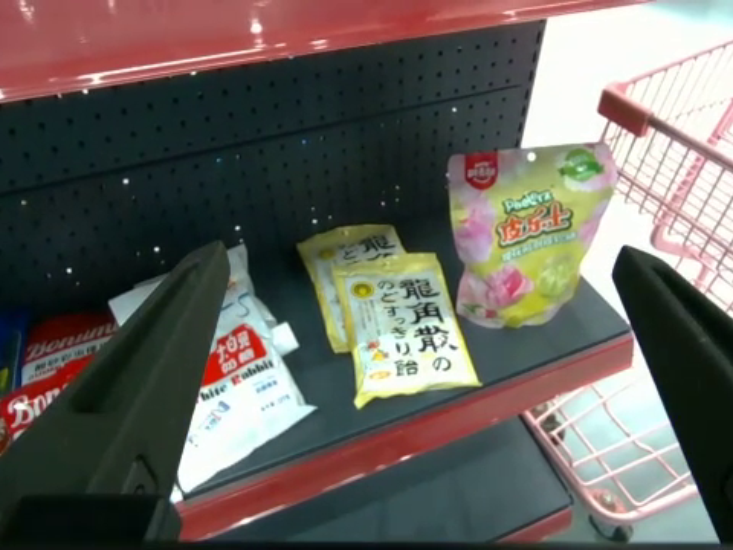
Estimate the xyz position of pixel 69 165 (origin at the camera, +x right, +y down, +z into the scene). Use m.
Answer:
(-0.303, -0.112, 0.525)

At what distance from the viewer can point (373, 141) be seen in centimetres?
63.0

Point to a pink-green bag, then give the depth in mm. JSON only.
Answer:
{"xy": [529, 229], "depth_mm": 514}

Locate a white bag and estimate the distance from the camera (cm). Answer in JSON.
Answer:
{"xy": [229, 381], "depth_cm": 49.9}

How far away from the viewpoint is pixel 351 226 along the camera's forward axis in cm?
69.5

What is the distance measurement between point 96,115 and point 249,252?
0.765 ft

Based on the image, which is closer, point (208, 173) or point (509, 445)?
point (208, 173)

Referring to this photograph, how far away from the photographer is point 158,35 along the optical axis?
19.0cm

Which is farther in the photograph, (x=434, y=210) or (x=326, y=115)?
(x=434, y=210)

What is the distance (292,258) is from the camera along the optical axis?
66.8cm

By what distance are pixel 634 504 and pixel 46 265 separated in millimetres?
993

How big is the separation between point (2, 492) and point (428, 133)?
635 mm

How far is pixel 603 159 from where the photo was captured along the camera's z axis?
497 millimetres

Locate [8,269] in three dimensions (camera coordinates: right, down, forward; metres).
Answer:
(-0.394, -0.006, 0.566)

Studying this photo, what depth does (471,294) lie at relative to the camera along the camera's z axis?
56.3 centimetres

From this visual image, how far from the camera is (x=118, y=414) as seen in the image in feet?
0.26

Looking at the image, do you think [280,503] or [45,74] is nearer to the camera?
[45,74]

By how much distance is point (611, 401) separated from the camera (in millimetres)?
1096

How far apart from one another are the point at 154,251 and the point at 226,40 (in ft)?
1.54
